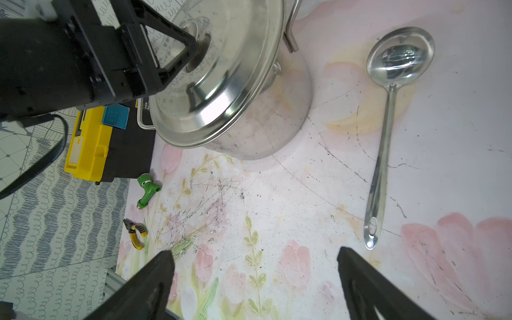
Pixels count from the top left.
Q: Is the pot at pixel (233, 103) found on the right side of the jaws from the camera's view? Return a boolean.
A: False
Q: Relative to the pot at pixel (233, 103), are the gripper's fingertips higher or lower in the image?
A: The gripper's fingertips are lower in the image.
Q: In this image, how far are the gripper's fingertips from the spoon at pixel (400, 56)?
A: 0.302 m from the fingertips.
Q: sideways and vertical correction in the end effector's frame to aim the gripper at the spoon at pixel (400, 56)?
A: You'd move 0.196 m right and 0.093 m up.
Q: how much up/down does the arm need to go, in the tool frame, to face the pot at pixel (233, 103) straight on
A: 0.045 m up in the wrist view.
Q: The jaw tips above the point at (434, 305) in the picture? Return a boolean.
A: True.
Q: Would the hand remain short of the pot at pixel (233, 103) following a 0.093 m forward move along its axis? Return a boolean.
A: True
